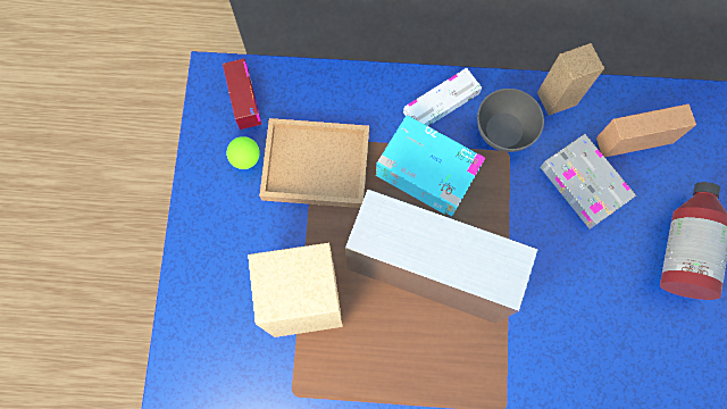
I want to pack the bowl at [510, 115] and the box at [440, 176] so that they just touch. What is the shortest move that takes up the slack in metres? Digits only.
0.025
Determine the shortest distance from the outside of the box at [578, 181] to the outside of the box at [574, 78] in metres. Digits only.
0.048
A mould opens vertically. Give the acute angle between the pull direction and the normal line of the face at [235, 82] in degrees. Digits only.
0
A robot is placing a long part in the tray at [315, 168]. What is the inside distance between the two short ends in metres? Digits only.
0.121
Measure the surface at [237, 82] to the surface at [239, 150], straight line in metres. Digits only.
0.098
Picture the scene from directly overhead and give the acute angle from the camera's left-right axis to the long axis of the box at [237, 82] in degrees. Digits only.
75
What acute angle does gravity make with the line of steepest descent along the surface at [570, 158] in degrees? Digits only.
90
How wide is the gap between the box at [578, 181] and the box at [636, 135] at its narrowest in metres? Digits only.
0.011
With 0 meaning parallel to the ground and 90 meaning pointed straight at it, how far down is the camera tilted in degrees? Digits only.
74
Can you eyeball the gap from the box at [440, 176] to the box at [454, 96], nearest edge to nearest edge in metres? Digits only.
0.005
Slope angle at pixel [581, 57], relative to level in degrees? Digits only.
0
